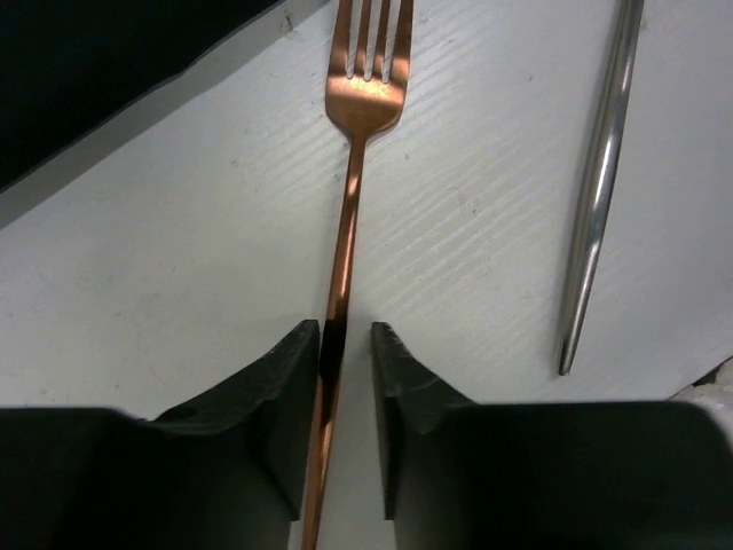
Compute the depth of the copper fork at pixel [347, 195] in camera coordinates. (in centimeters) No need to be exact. approximately 15cm
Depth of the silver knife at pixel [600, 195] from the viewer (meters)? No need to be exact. approximately 0.15m
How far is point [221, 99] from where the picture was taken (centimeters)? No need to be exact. approximately 15cm
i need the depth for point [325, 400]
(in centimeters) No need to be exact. approximately 15cm
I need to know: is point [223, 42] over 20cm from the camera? no
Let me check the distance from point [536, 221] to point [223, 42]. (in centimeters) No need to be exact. approximately 12cm
